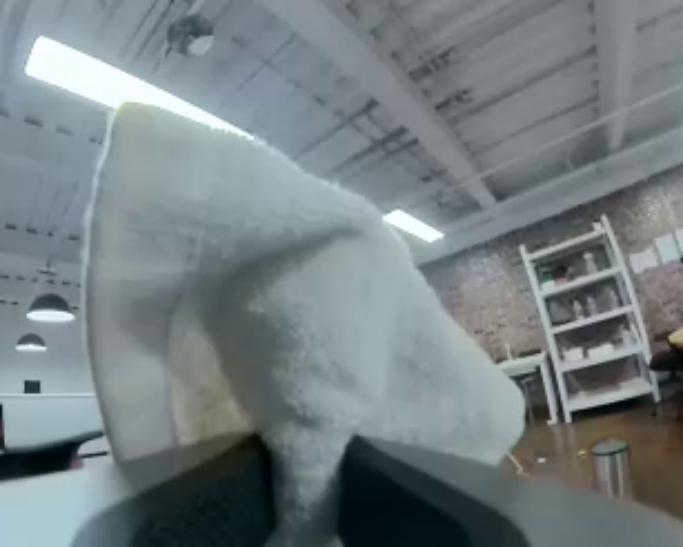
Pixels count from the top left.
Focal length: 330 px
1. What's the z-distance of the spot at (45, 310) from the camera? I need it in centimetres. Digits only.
266.8
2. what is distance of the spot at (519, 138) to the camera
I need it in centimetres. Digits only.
336.5
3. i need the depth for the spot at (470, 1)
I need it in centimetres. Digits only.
169.5
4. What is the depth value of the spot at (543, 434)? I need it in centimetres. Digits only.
311.7
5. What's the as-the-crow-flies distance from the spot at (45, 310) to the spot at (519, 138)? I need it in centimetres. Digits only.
535.0
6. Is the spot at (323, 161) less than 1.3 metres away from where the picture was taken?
no
